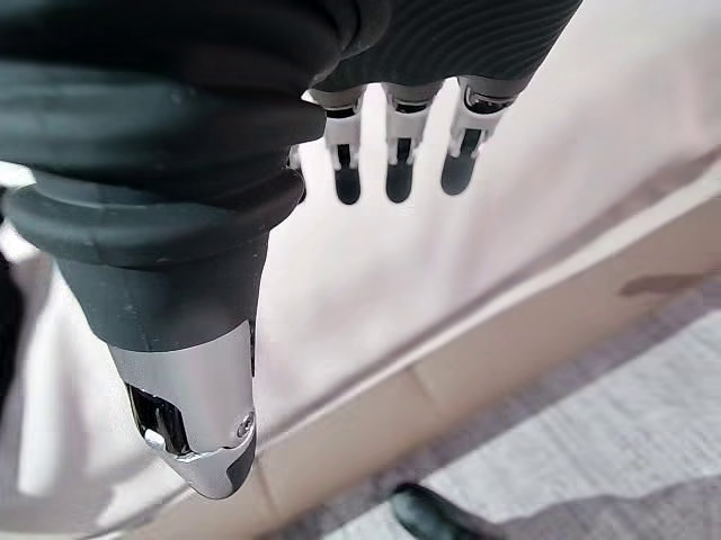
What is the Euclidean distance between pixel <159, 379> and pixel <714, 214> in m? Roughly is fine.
0.56
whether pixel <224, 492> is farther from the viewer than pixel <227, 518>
no
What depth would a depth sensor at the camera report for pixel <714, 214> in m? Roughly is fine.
0.39
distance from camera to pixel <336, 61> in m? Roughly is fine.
0.06
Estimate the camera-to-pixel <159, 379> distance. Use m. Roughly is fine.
0.07
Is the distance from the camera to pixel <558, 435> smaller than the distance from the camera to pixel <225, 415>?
no
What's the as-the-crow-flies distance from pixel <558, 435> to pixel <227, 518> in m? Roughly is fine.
0.49
